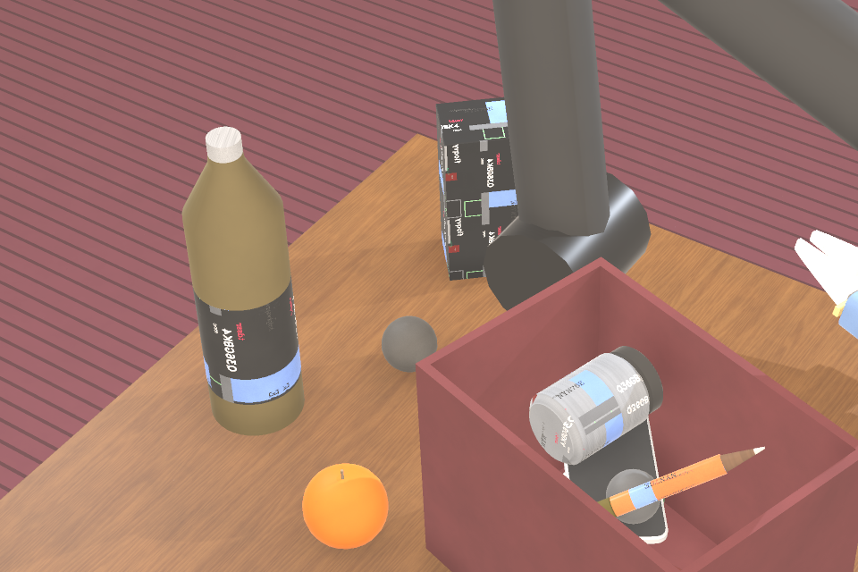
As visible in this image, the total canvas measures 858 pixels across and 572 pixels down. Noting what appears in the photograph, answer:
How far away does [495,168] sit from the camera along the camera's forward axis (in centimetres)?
189.7

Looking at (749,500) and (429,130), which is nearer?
(749,500)

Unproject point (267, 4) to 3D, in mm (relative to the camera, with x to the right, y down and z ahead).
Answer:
(-321, -561, 3926)

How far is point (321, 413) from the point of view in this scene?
1847 mm

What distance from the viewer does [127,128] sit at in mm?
3627

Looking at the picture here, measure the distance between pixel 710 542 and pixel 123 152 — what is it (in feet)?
6.827

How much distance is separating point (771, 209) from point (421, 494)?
1748 mm

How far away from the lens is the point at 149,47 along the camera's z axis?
3824 millimetres

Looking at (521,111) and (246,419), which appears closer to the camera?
(521,111)

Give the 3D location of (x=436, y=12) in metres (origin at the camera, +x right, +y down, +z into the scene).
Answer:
(0.015, -0.536, 3.878)

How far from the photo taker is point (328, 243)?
203.5cm

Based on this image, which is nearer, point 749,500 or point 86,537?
point 749,500

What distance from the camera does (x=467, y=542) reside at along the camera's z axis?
164.3 cm

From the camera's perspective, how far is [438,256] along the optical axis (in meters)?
2.014

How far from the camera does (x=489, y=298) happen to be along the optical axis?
1.961m

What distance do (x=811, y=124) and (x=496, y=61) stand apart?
606 millimetres

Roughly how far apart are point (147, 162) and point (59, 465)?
1.787 meters
